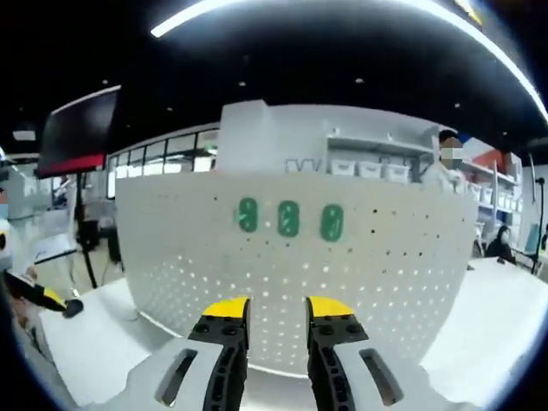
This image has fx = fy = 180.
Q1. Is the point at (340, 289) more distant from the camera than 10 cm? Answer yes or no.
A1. Yes.

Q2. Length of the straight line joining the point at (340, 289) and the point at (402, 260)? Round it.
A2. Close to 9 cm.

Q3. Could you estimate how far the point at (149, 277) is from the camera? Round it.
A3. 31 cm or so.

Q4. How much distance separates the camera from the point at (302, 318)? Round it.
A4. The depth is 23 cm.

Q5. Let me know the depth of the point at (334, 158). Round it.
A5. Roughly 240 cm from the viewpoint.

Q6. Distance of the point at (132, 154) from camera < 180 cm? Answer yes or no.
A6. No.

